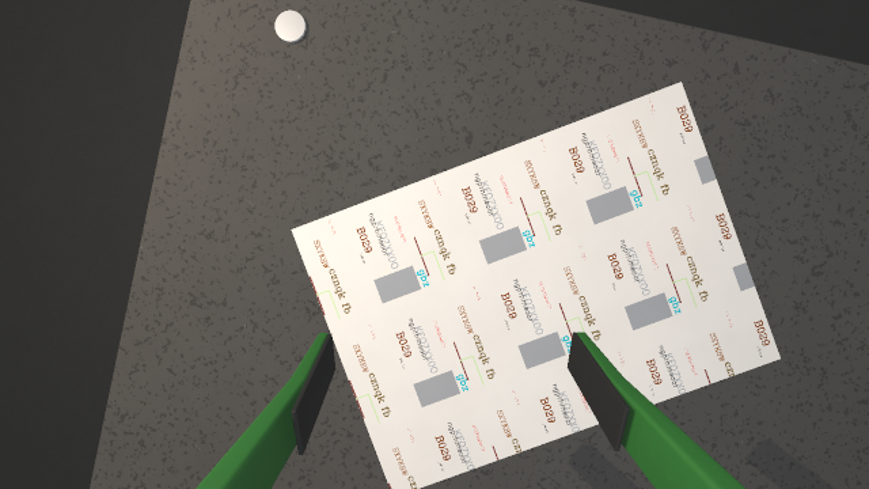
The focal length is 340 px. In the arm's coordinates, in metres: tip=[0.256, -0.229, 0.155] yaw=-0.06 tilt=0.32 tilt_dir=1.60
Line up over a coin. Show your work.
Coin: at (291, 26)
Spot straight below the gripper: (447, 303)
Error right in the picture ≈ -0.110 m
Error up in the picture ≈ 0.197 m
Picture right, in the arm's axes = (cos(yaw), sin(yaw)) = (cos(-0.06), sin(-0.06)) = (0.998, -0.060)
Picture up, in the arm's axes = (-sin(yaw), cos(yaw)) = (0.060, 0.998)
Move = error right × picture right + error up × picture up = -0.110 × (0.998, -0.060) + 0.197 × (0.060, 0.998) = (-0.098, 0.203) m
Goal = tip + move = (0.256, -0.229) + (-0.098, 0.203) = (0.158, -0.026) m
Length of the move = √((-0.098)² + 0.203²) = 0.225 m
Lined up before the move (within 0.02 m)? 0.225 ≥ 0.02, so no
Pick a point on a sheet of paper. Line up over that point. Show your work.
Sheet of paper: at (526, 272)
Spot straight below the gripper: (447, 303)
Error right in the picture ≈ 0.057 m
Error up in the picture ≈ 0.022 m
Picture right, in the arm's axes = (cos(yaw), sin(yaw)) = (cos(-0.06), sin(-0.06)) = (0.998, -0.060)
Picture up, in the arm's axes = (-sin(yaw), cos(yaw)) = (0.060, 0.998)
Move = error right × picture right + error up × picture up = 0.057 × (0.998, -0.060) + 0.022 × (0.060, 0.998) = (0.058, 0.019) m
Goal = tip + move = (0.256, -0.229) + (0.058, 0.019) = (0.314, -0.210) m
Length of the move = √(0.058² + 0.019²) = 0.061 m
Lined up before the move (within 0.02 m)? 0.061 ≥ 0.02, so no
